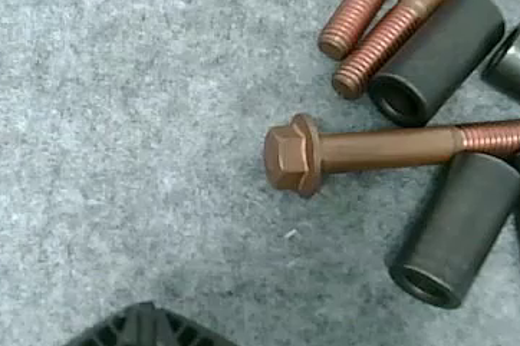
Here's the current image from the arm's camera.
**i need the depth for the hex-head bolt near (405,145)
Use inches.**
Approx. 6.2 inches

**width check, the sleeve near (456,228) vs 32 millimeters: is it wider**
No

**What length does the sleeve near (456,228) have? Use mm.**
Approx. 37 millimeters

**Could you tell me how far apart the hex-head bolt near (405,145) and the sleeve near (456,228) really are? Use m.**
Approx. 0.024 meters

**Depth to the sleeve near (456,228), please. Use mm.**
Approx. 147 millimeters

